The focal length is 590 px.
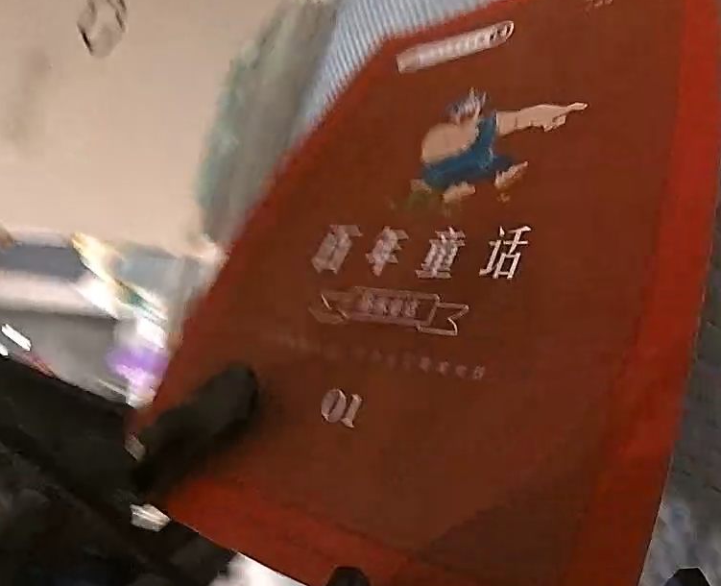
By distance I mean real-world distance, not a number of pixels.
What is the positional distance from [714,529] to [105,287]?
7.901ft

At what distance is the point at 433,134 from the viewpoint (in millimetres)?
197

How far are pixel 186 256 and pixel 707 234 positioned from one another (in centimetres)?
177.9

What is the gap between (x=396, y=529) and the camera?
4.77 inches

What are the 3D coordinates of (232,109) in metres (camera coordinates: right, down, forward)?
(-0.129, -0.179, 0.548)

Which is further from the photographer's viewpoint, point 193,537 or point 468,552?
point 193,537

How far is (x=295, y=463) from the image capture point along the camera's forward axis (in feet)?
0.482

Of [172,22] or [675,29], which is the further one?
[172,22]

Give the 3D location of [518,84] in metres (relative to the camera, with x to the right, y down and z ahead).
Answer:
(0.047, -0.070, 0.182)

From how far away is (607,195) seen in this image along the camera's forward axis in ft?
0.441

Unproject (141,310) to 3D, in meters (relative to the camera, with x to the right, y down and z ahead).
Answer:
(-0.895, 0.031, 2.309)

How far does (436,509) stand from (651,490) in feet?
0.150

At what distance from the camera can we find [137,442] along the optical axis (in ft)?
0.516

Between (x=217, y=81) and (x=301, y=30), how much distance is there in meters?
1.249

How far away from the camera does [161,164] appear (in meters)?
1.592

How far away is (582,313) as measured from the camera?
123 mm

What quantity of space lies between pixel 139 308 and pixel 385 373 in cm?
234.3

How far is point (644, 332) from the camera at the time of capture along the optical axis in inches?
4.36

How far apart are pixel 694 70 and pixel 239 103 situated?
0.459 metres

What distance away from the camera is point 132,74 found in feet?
4.969

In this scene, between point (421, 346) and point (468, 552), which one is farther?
point (421, 346)

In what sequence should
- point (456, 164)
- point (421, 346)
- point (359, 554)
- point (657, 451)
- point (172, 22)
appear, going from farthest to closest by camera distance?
point (172, 22)
point (456, 164)
point (421, 346)
point (359, 554)
point (657, 451)

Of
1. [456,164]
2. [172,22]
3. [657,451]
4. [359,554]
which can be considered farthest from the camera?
[172,22]
